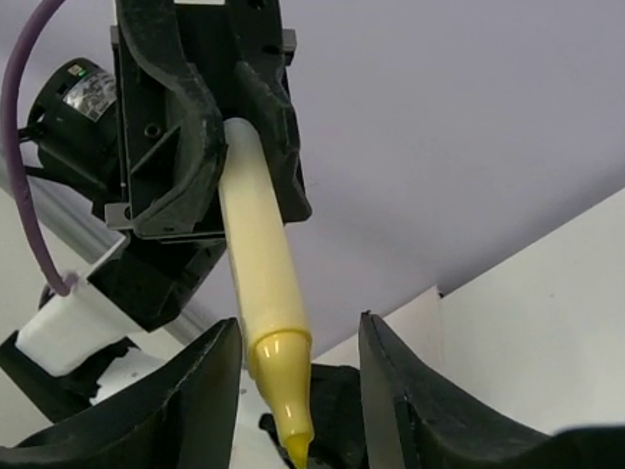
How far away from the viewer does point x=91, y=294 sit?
38.9 cm
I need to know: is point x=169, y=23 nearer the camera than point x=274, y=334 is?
No
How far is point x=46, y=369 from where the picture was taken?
48.8 cm
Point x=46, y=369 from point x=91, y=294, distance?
14.7 cm
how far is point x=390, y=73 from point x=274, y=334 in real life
51.8 cm
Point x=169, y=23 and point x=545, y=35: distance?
45.8 cm
